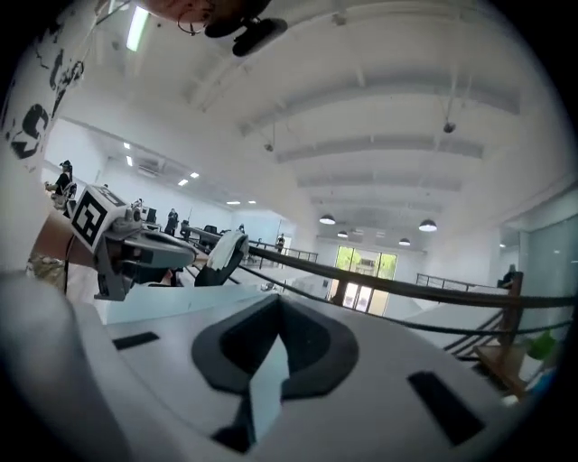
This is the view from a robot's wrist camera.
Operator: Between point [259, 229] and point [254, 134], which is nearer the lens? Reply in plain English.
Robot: Point [254, 134] is the nearer one.
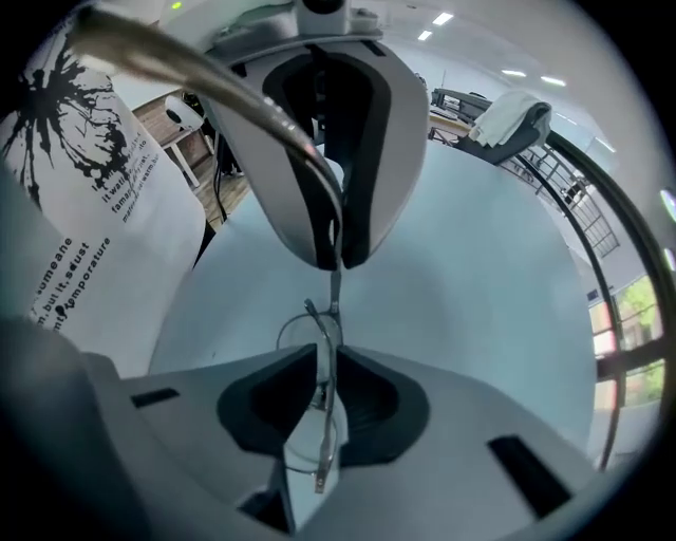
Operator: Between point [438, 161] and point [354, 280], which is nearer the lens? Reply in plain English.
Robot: Point [354, 280] is the nearer one.
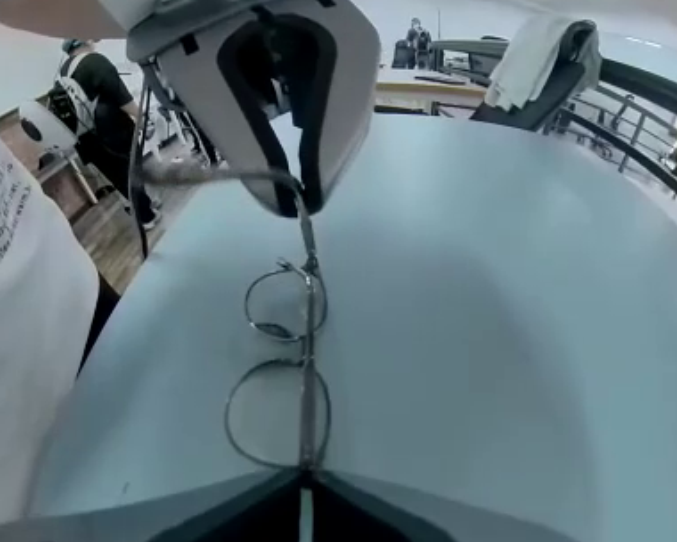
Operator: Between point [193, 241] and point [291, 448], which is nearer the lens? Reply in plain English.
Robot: Point [291, 448] is the nearer one.
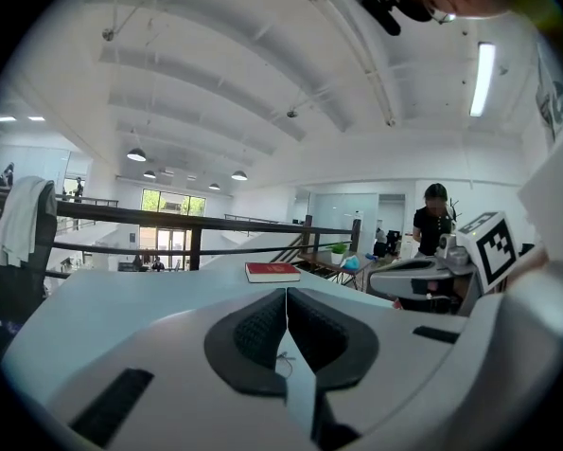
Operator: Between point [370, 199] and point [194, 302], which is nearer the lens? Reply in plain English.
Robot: Point [194, 302] is the nearer one.
